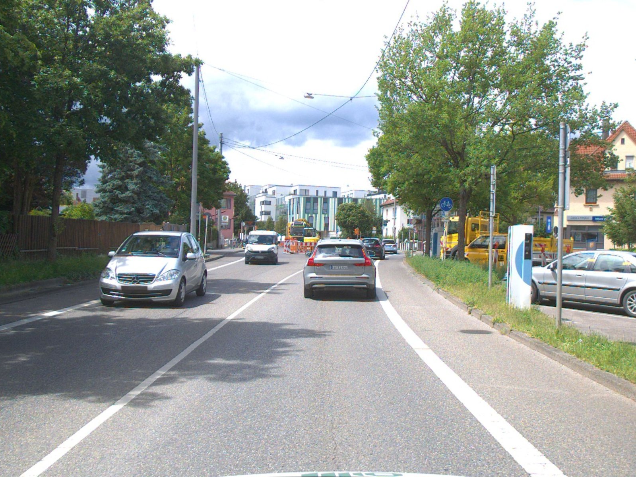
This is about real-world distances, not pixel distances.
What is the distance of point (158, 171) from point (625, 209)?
30061mm

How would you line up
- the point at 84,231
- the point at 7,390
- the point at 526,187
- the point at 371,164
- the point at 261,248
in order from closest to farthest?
the point at 7,390
the point at 84,231
the point at 261,248
the point at 371,164
the point at 526,187

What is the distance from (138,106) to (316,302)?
322 inches

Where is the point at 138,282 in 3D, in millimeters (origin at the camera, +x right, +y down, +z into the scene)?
(-3951, 910, 14127)

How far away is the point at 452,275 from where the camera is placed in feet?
60.1

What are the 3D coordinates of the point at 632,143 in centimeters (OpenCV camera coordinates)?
(2941, -845, 5998)

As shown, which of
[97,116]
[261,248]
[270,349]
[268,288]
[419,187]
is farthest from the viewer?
[419,187]

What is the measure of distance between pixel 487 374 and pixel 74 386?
14.9ft

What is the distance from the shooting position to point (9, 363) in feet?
25.3

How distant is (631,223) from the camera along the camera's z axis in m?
37.5

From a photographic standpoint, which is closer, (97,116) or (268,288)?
(97,116)

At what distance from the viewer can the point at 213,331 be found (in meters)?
10.4

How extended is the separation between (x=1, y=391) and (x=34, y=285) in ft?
33.8

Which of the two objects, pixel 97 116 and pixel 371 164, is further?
pixel 371 164

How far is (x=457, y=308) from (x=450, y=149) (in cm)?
1428

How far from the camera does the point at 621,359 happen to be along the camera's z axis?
24.5 feet

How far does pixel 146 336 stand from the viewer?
993 cm

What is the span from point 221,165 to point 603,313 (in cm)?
4243

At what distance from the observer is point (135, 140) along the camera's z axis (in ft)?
66.2

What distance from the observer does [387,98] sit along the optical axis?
28723 mm

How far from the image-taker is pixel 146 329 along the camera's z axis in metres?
10.9

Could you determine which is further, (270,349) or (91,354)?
(270,349)

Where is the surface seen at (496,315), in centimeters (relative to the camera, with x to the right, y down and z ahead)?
(337, 139, 1213)
